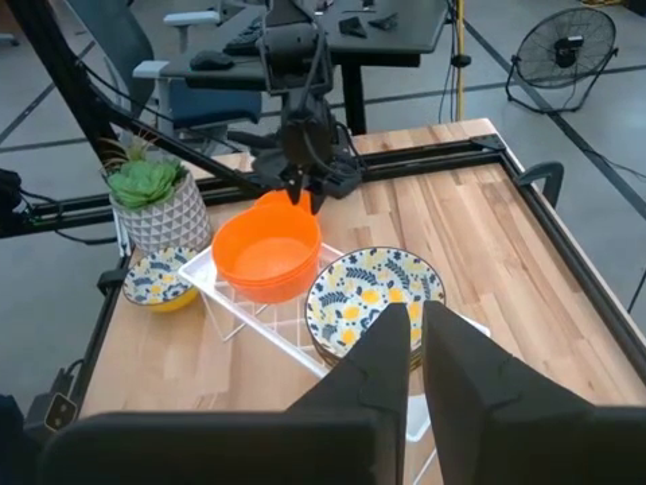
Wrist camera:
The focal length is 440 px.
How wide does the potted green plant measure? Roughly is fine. 13 centimeters
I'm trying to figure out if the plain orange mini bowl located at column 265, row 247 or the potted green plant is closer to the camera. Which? the plain orange mini bowl
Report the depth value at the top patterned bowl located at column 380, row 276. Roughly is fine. 43 centimeters
